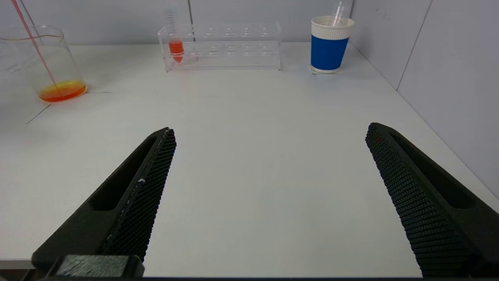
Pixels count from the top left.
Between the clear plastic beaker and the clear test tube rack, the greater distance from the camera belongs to the clear test tube rack.
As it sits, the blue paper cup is 90 millimeters tall.
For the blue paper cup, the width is 64 millimeters.
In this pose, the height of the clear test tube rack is 33 millimeters.
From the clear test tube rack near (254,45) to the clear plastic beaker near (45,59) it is 379 millimeters.
